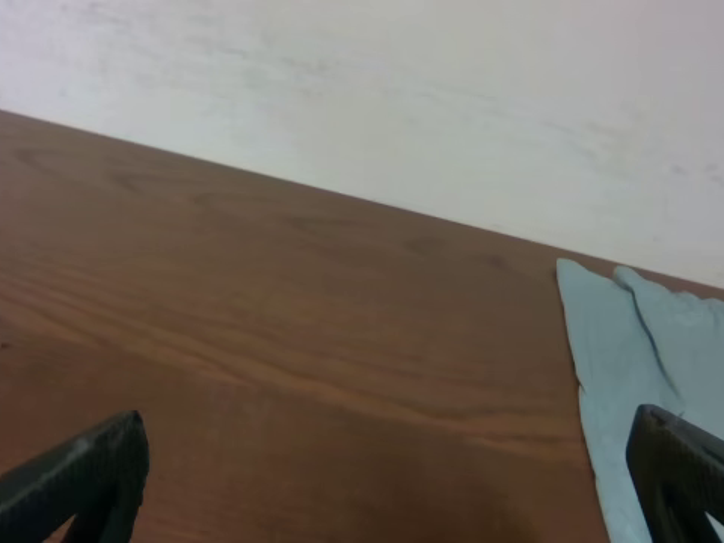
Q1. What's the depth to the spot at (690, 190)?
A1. Approximately 0.553 m.

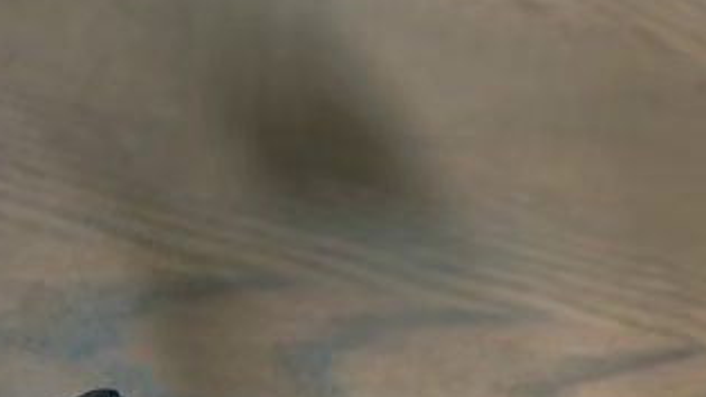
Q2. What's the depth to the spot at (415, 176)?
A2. Approximately 0.363 m.

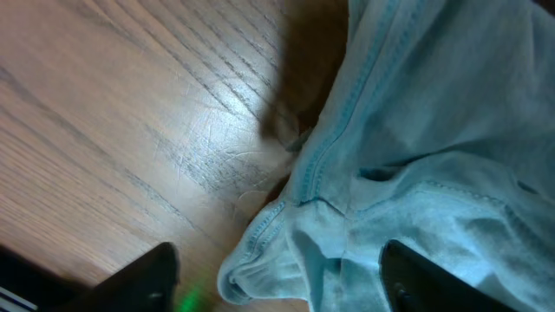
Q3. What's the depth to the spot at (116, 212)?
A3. Approximately 0.177 m.

